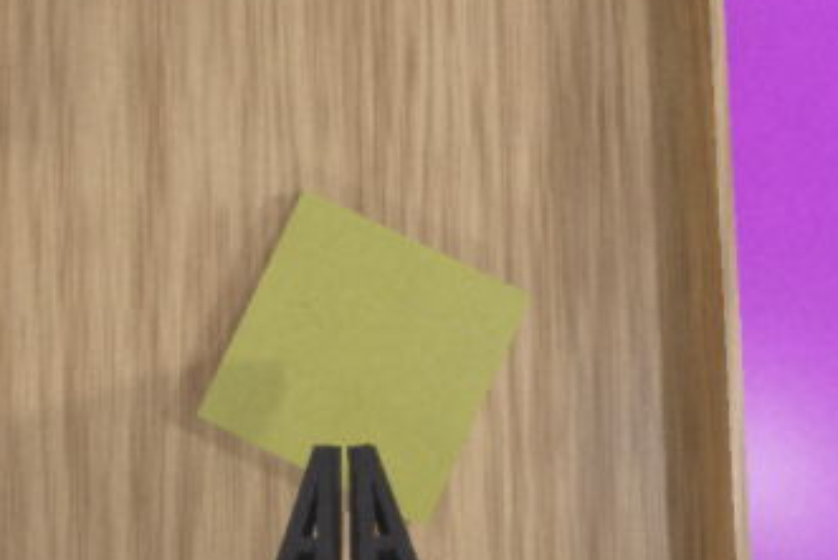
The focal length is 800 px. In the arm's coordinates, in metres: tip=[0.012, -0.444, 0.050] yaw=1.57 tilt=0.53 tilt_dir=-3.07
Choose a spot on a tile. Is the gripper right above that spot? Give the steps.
Tile: at (365, 350)
Going straight down, the gripper lands at: (350, 417)
Offset right in the picture ~ 0.003 m
Offset up in the picture ~ 0.013 m
Picture right, in the arm's axes = (cos(yaw), sin(yaw)) = (cos(1.57), sin(1.57)) = (0.001, 1.000)
Picture up, in the arm's axes = (-sin(yaw), cos(yaw)) = (-1.000, 0.001)
Move = offset right * picture right + offset up * picture up = 0.003 * (0.001, 1.000) + 0.013 * (-1.000, 0.001) = (-0.013, 0.003) m
Target = tip + move = (0.012, -0.444) + (-0.013, 0.003) = (-0.001, -0.441) m
Distance to move = sqrt((-0.013)**2 + 0.003**2) = 0.013 m
Lined up (within 0.02 m)? 0.013 < 0.02, so yes
